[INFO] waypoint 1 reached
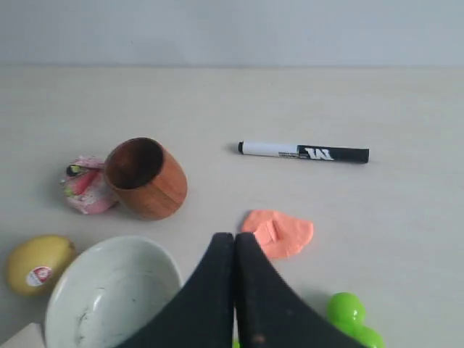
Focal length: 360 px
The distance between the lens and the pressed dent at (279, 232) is 37cm.
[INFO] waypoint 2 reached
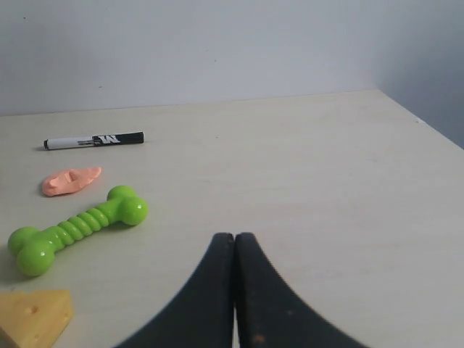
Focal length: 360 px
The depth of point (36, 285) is 33cm.
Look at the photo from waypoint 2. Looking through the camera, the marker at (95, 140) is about 55cm away.
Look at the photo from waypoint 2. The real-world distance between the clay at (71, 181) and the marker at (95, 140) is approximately 10cm.
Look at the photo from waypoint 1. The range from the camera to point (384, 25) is 41cm.
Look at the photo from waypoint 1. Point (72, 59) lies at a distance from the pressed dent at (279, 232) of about 44cm.
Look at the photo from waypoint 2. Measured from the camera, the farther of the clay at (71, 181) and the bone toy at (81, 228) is the clay.
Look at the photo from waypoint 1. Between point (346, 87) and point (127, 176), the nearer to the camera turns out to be point (127, 176).
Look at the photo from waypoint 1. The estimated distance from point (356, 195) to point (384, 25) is 20cm.
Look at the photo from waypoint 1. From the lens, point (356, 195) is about 38cm away.
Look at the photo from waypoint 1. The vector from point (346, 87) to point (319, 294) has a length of 26cm.
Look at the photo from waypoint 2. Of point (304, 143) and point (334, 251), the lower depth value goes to point (334, 251).
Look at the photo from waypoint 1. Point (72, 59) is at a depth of 58cm.
